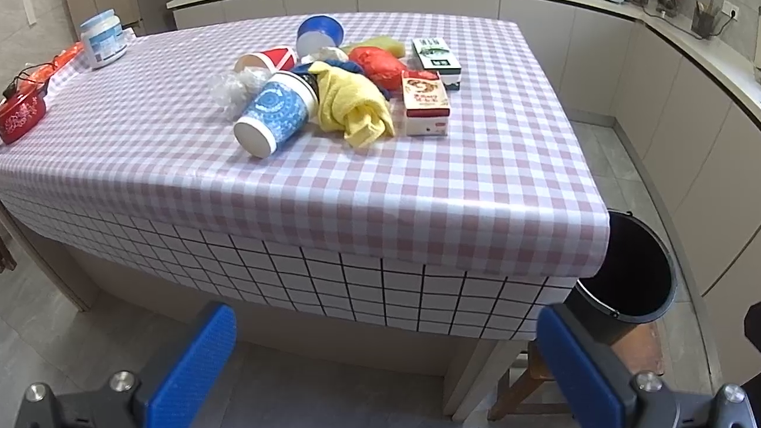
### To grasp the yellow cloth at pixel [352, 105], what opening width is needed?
3.0 in

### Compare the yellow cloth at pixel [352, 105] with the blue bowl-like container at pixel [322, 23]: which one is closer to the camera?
the yellow cloth

